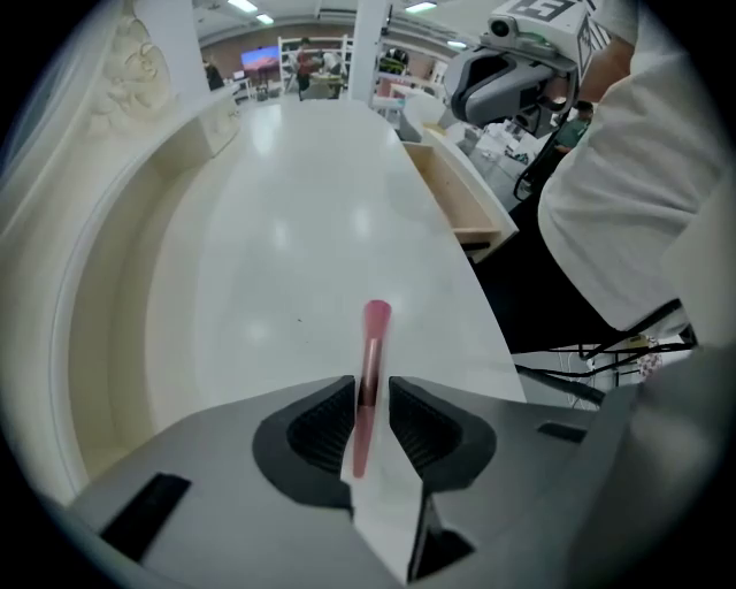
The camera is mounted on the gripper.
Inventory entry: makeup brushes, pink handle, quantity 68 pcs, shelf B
Estimate the camera's range to the counter at pixel x=288, y=231. 6 in
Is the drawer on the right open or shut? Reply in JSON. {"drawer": "open"}
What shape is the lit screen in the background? Rectangular
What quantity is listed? 68 pcs
depth of the pink makeup stick at pixel x=373, y=341 5 in
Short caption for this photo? Gripper holding a pink brush over a white tabletop
